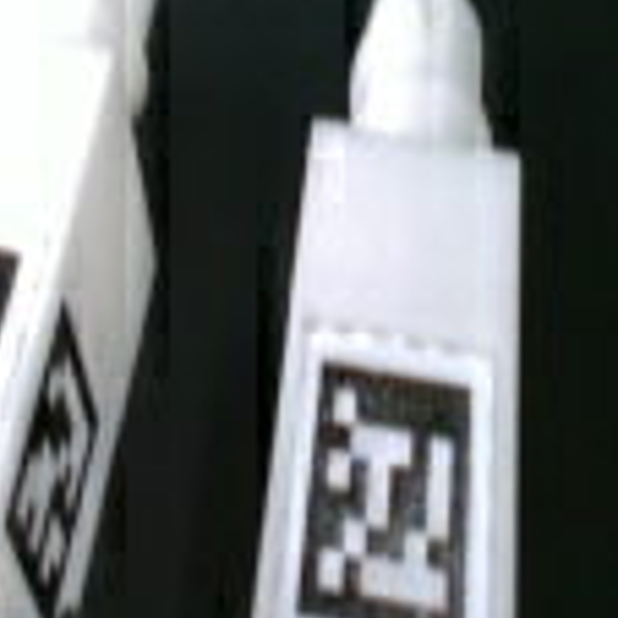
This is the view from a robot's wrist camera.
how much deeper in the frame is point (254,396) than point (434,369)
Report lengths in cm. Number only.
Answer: 3.3
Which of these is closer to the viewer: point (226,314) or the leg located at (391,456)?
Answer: leg located at (391,456)
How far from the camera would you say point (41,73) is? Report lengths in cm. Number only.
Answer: 12.9
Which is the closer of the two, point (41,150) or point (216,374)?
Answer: point (41,150)
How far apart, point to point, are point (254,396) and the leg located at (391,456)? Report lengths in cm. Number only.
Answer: 4.1
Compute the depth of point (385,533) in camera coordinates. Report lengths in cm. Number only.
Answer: 10.4
